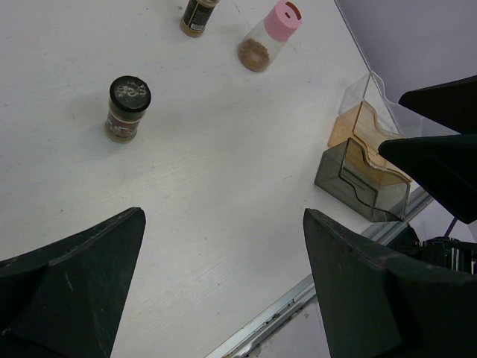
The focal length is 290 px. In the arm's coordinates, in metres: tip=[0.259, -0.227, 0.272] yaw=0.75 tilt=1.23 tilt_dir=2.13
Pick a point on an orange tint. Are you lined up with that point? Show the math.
Orange tint: pixel (358, 123)
Where the gripper would land if it went straight down: (136, 247)
Offset right in the picture ≈ 0.344 m
Offset up in the picture ≈ 0.221 m
Picture right, in the arm's axes = (cos(yaw), sin(yaw)) = (cos(0.75), sin(0.75)) = (0.732, 0.682)
Picture up, in the arm's axes = (-sin(yaw), cos(yaw)) = (-0.682, 0.732)
Move = offset right × picture right + offset up × picture up = 0.344 × (0.732, 0.682) + 0.221 × (-0.682, 0.732) = (0.101, 0.396) m
New position = tip + move = (0.259, -0.227) + (0.101, 0.396) = (0.360, 0.169) m
Length of the move = √(0.101² + 0.396²) = 0.409 m
Lined up (within 0.02 m)? 0.409 ≥ 0.02, so no
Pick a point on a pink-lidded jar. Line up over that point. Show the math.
Pink-lidded jar: pixel (268, 41)
Where the gripper would land if it went straight down: (136, 247)
Offset right in the picture ≈ 0.152 m
Offset up in the picture ≈ 0.310 m
Picture right, in the arm's axes = (cos(yaw), sin(yaw)) = (cos(0.75), sin(0.75)) = (0.732, 0.682)
Picture up, in the arm's axes = (-sin(yaw), cos(yaw)) = (-0.682, 0.732)
Move = offset right × picture right + offset up × picture up = 0.152 × (0.732, 0.682) + 0.310 × (-0.682, 0.732) = (-0.100, 0.331) m
New position = tip + move = (0.259, -0.227) + (-0.100, 0.331) = (0.159, 0.104) m
Length of the move = √((-0.100)² + 0.331²) = 0.346 m
Lined up before the move (within 0.02 m)? 0.346 ≥ 0.02, so no
